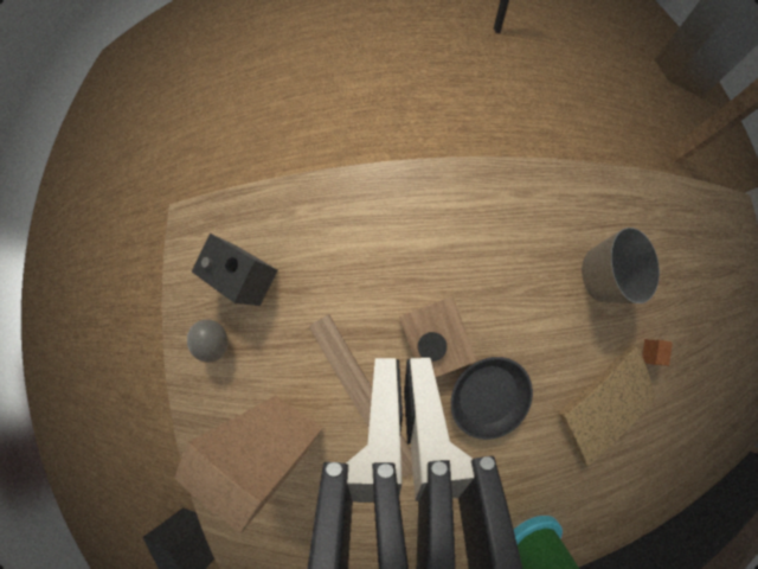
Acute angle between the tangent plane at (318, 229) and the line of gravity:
90 deg
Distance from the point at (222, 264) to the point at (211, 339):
9.2 centimetres
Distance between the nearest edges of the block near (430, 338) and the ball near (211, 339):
21.9 centimetres
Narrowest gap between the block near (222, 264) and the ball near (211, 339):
4.5 centimetres
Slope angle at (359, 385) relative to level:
0 deg
